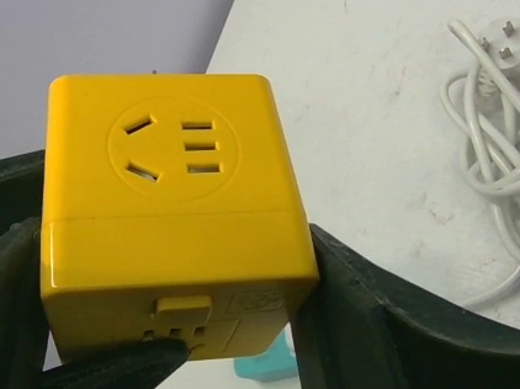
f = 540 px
How wide should I open the fingers to get around the yellow cube socket near (176, 248)? Round it. Tell me briefly.
About 6 cm across.
What's the depth of the yellow cube socket near (176, 248) in this frame? Round it. Tell me briefly.
Looks like 11 cm.
Depth reading at the white plug near (507, 37)? Round it. Tell me briefly.
35 cm or so.
